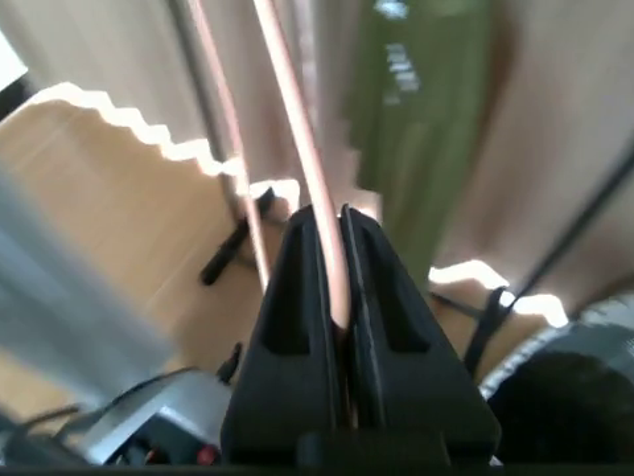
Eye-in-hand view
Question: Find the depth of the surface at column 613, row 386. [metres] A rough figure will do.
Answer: 0.97 metres

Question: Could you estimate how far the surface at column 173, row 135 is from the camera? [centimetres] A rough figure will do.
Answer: 147 centimetres

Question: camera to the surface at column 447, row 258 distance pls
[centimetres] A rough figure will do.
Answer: 121 centimetres

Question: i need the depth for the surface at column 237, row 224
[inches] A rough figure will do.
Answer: 55 inches

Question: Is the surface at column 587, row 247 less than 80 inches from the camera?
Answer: yes

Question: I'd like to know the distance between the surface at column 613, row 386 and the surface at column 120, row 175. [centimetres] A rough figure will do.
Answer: 156 centimetres

